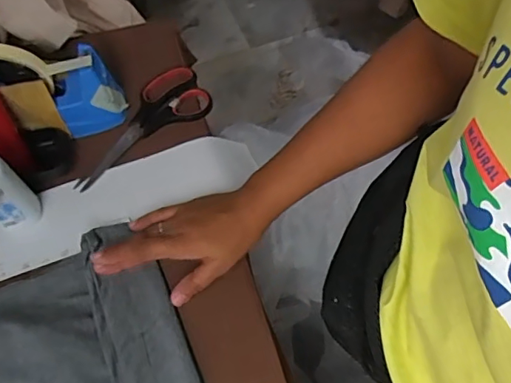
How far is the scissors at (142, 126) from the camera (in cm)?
54.0
